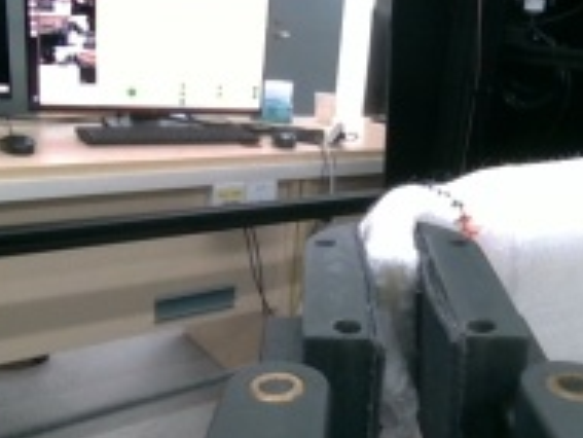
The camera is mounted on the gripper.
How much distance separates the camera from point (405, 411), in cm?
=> 9.5 cm
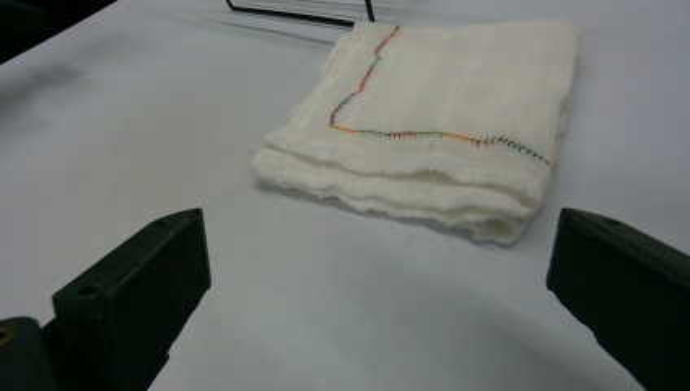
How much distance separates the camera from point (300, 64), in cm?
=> 27.5 cm
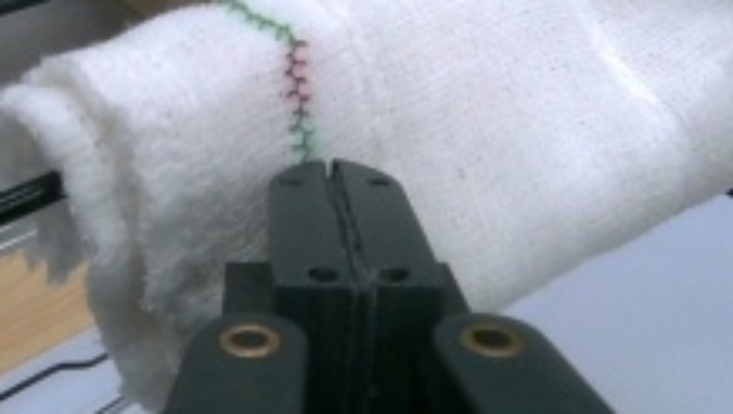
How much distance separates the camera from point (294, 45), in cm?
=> 10.4 cm
